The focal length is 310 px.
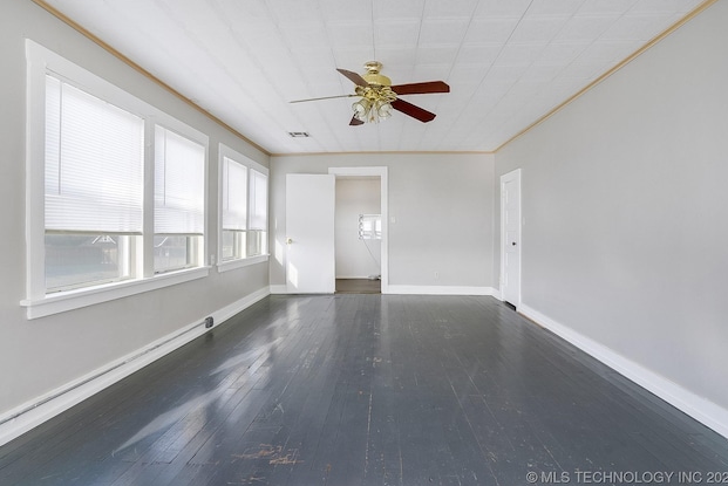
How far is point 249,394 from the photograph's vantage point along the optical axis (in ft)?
7.28

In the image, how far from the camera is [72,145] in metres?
2.07

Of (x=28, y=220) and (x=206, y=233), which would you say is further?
(x=206, y=233)

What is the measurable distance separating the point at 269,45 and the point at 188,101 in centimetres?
151

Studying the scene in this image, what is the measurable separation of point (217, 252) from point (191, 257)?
389 millimetres

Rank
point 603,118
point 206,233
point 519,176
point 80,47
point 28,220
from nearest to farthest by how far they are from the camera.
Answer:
point 28,220, point 80,47, point 603,118, point 206,233, point 519,176

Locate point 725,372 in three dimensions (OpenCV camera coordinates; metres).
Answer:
(2.07, 0.75, 1.80)

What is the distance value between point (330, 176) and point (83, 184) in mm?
3657

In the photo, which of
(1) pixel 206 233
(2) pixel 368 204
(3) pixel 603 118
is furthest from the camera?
(2) pixel 368 204

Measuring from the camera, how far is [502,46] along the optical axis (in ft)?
7.62

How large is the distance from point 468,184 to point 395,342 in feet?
11.2

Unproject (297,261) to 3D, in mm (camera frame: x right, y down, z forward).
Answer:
(-1183, 330, 5570)

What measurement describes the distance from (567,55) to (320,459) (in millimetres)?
3252

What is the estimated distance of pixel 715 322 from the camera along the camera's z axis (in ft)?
6.08

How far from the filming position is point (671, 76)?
2.12 meters

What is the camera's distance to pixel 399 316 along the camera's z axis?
13.8 ft

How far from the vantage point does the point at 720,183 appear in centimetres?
182

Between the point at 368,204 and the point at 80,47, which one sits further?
the point at 368,204

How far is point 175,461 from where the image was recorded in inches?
61.9

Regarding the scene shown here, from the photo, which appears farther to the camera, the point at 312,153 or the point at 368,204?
the point at 368,204

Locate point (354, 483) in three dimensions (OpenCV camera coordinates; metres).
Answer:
(-0.04, 1.11, 1.45)

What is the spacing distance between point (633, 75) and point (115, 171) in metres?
4.08

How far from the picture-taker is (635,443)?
1715 millimetres
